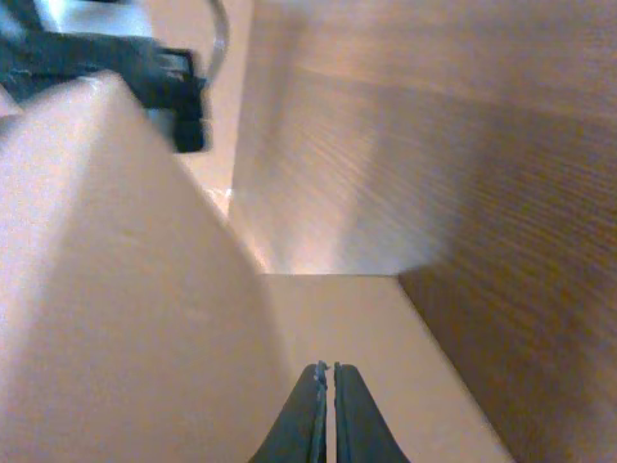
Pixel <251, 194> has a depth from the camera of 74.8 cm.
In this image, the depth of pixel <571, 194> is roughly 17.9 cm.
The camera is separated from pixel <508, 211> by 21.2 cm.
Relative to the camera, pixel <519, 98> sits at a depth of 20.9 cm.
